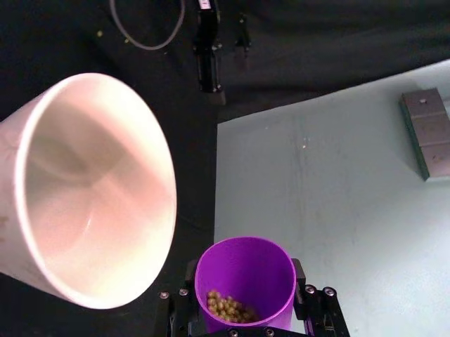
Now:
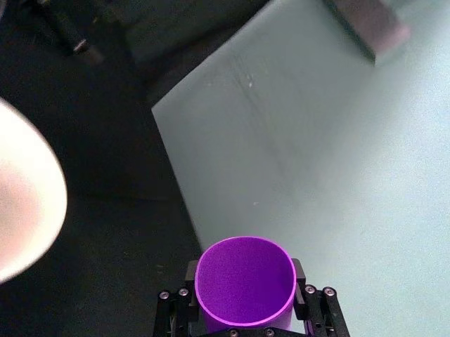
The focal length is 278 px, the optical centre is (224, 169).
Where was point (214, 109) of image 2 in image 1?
[262, 153]
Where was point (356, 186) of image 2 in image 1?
[365, 283]
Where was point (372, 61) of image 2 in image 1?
[423, 178]
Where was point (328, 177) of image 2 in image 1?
[341, 263]
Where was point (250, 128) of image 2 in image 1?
[288, 184]
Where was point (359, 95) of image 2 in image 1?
[400, 202]
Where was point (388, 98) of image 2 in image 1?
[425, 217]
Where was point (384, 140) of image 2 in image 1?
[407, 254]
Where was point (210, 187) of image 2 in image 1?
[228, 220]
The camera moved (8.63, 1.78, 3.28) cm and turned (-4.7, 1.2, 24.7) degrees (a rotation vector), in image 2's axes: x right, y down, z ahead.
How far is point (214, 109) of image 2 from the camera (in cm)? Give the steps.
Same point in image 1: (262, 153)
Lens distortion: small
Corrected for the turn = (262, 153) rotated by (4.7, -1.2, -24.7) degrees = (242, 117)
Shift in x = 242 - 214 = 28 px
Pixels from centre = 242 - 224 = 18 px
Depth = (focal length * move right - pixels from centre * move ahead) / shift = (278 * 8.63 - 18 * 3.28) / 28 = (2399.14 - 59.04) / 28 = 2340.1 / 28 = 83.6 cm
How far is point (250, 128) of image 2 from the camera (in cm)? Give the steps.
Same point in image 1: (288, 184)
Lens distortion: small
Corrected for the turn = (288, 184) rotated by (4.7, -1.2, -24.7) degrees = (278, 135)
Shift in x = 278 - 250 = 28 px
Pixels from centre = 278 - 224 = 54 px
Depth = (focal length * move right - pixels from centre * move ahead) / shift = (278 * 8.63 - 54 * 3.28) / 28 = (2399.14 - 177.12) / 28 = 2222.02 / 28 = 79.4 cm
